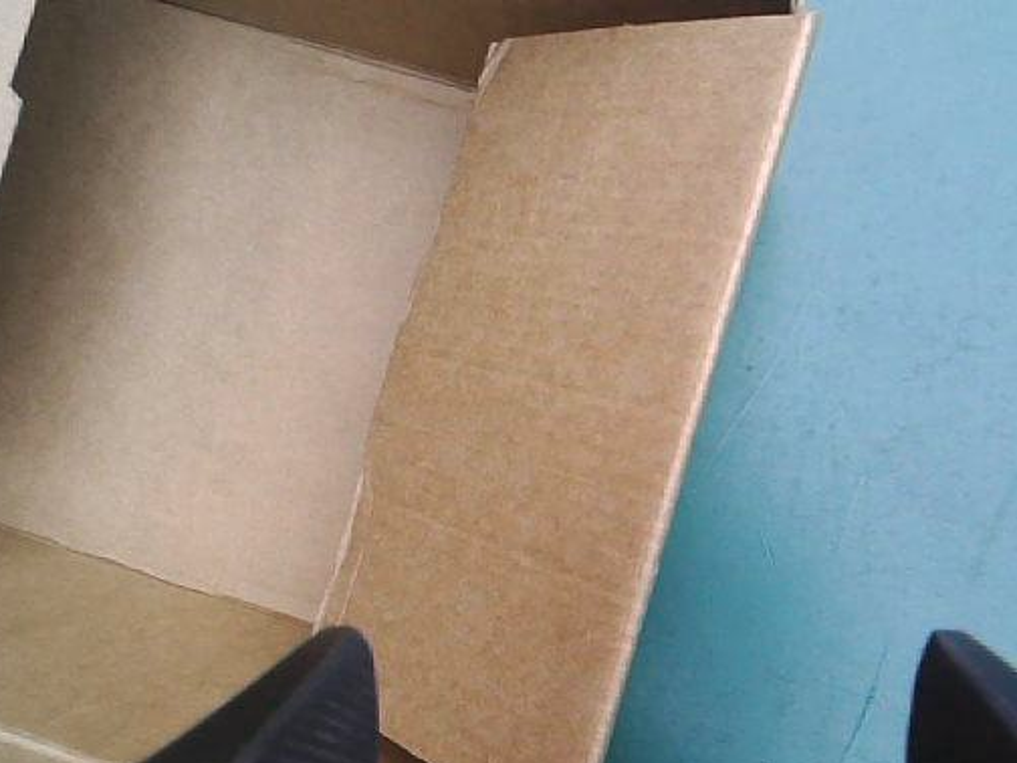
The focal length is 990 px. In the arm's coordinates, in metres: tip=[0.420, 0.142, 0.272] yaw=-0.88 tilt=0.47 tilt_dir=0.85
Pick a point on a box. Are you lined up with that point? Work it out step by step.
Box: pixel (364, 281)
Where the gripper would land: (679, 602)
Error right in the image ≈ -0.102 m
Error up in the image ≈ 0.100 m
Image right, in the arm's axes = (cos(yaw), sin(yaw)) = (cos(-0.88), sin(-0.88)) = (0.637, -0.771)
Image up, in the arm's axes = (-sin(yaw), cos(yaw)) = (0.771, 0.637)
Move = error right × image right + error up × image up = -0.102 × (0.637, -0.771) + 0.100 × (0.771, 0.637) = (0.012, 0.142) m
Target = tip + move = (0.420, 0.142) + (0.012, 0.142) = (0.432, 0.284) m
Distance to move = √(0.012² + 0.142²) = 0.143 m
Lined up (within 0.02 m)? 0.143 ≥ 0.02, so no
